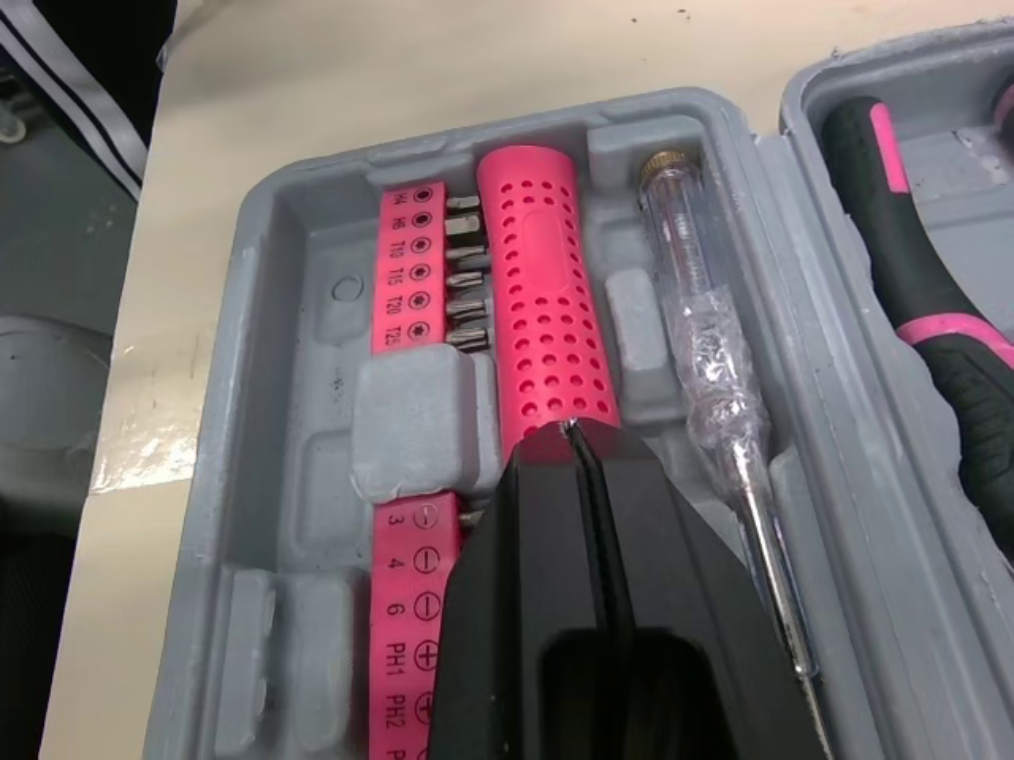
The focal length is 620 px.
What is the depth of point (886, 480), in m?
0.099
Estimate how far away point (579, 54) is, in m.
0.188
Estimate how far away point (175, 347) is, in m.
0.165
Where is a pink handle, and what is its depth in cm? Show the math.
Position in the image: (550, 355)
Endpoints: (494, 302), (590, 290)
Size in the image = sqrt((590 - 494)^2 + (302 - 290)^2) = 97 px
True size ≈ 2.0 cm
Depth = focal length * true size / size in the image = 620 * 2.0 / 97 = 12.8 cm
